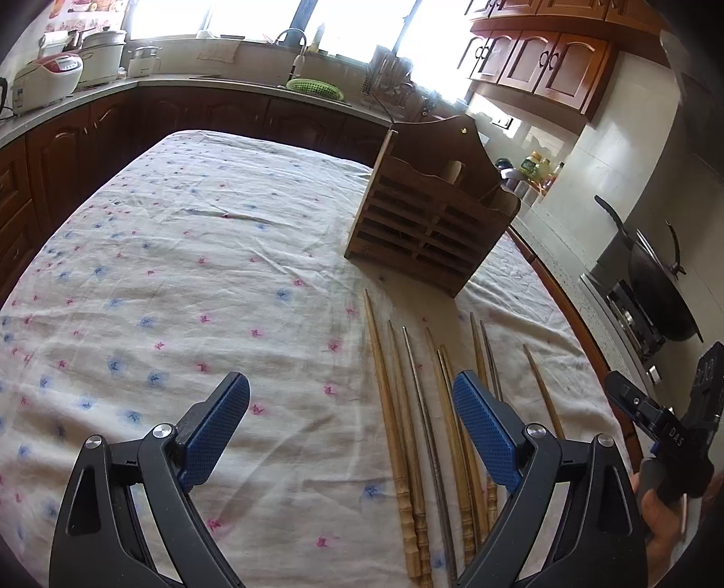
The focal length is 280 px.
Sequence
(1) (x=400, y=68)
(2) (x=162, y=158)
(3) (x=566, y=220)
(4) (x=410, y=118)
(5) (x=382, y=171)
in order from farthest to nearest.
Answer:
(4) (x=410, y=118) → (1) (x=400, y=68) → (3) (x=566, y=220) → (2) (x=162, y=158) → (5) (x=382, y=171)

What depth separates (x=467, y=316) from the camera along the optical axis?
294 millimetres

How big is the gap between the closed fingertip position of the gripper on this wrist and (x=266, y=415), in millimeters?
63

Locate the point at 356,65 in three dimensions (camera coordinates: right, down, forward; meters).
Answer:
(0.050, -1.383, 1.244)

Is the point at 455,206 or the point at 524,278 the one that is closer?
the point at 455,206

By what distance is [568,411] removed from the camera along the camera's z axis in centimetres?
23.4

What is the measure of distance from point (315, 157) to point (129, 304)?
428mm

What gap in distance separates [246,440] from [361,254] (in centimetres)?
21.2

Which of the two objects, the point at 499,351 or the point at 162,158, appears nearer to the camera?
the point at 499,351

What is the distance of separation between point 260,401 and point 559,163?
55.98 inches

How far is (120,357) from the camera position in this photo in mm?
132

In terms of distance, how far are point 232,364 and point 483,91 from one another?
2121mm

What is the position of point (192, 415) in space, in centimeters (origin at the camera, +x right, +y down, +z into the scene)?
(-5.1, 3.9, 7.5)

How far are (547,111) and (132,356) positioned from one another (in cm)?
153.9

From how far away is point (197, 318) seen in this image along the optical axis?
17.7 cm

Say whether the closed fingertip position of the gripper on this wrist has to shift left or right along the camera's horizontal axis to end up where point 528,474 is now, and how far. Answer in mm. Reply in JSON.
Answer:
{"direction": "right", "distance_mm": 46}

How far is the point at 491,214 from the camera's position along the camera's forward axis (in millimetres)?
238

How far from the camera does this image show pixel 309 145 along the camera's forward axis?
114.2cm

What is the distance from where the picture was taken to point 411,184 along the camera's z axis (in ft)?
0.76

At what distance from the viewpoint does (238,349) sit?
17.3cm

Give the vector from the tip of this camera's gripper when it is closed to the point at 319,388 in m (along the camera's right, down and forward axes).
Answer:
(-0.019, 0.025, 0.045)

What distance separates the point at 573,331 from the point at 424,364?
41.1 cm

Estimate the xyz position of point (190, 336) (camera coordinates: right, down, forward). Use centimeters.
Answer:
(-10.6, 2.6, 16.5)

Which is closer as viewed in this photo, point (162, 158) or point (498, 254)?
point (162, 158)

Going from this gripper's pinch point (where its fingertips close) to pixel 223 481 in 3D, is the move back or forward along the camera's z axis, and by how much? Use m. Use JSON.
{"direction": "back", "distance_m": 0.018}

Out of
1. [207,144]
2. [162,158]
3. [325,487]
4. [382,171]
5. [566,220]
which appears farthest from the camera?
[566,220]

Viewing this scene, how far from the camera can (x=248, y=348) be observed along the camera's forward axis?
0.18 metres
